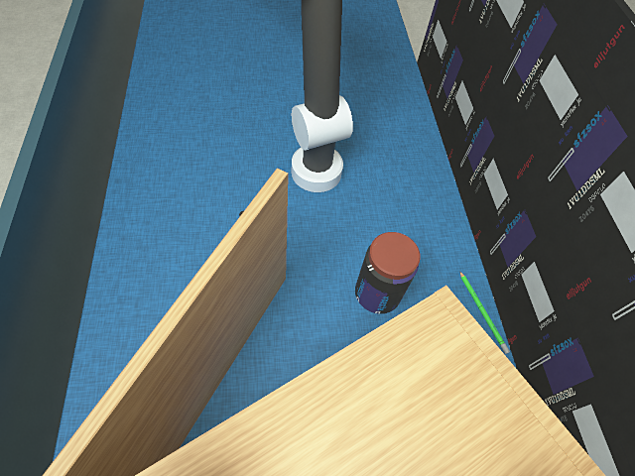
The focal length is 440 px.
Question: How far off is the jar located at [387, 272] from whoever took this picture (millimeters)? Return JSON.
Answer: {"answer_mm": 571}

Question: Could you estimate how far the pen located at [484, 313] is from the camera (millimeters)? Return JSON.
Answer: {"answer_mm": 682}

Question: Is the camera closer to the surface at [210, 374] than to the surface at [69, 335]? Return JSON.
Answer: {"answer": true}

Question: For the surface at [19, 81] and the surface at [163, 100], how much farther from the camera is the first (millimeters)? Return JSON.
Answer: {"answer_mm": 857}

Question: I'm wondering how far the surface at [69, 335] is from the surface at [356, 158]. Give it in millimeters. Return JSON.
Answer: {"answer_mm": 584}

